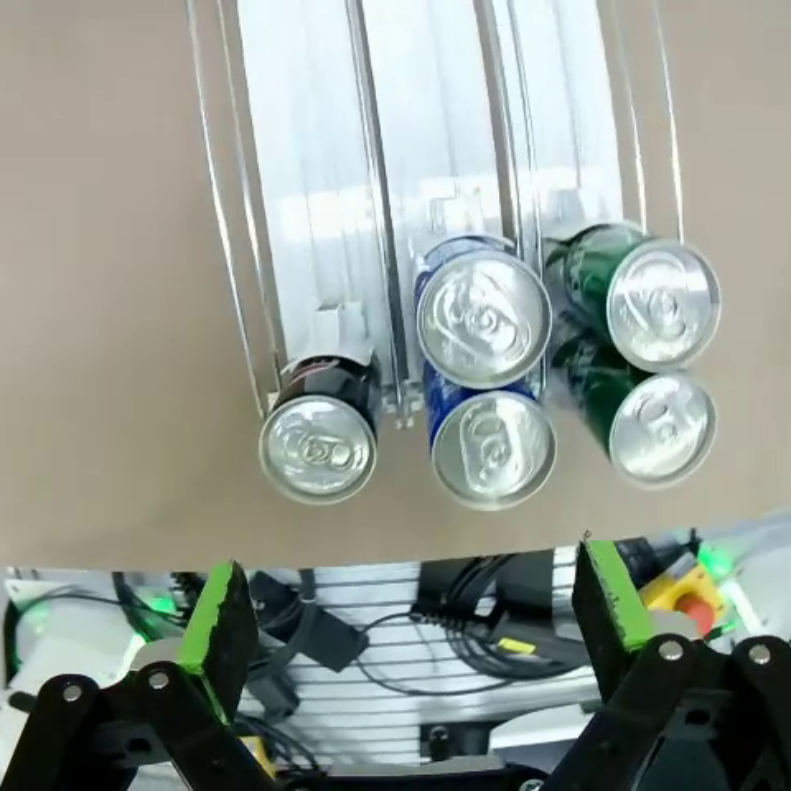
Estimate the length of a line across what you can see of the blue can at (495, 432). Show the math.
Actual size ≈ 5.1 cm
Opposite edges: (429, 440), (552, 426)
Apparent size = √((552 - 429)² + (440 - 426)²) = 124 px
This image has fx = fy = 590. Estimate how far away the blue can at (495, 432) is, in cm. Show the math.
Depth = focal length × actual size / apparent size = 590 × 5.1 / 124 = 24.3 cm
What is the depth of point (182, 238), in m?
0.350
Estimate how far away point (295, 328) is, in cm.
36.4
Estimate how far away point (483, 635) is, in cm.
58.7
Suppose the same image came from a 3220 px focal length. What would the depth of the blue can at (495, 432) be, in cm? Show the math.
Depth = focal length × actual size / apparent size = 3220 × 5.1 / 124 = 132.4 cm
